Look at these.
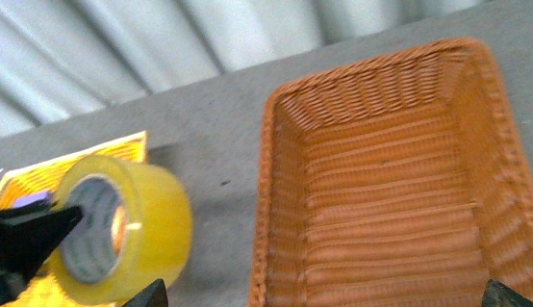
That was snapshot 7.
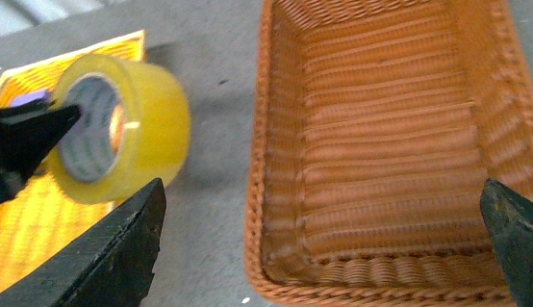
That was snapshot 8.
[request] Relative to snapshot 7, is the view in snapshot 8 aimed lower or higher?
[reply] lower
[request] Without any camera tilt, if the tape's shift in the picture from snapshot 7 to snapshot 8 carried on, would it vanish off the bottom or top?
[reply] top
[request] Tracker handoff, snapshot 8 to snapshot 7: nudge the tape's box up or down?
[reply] down
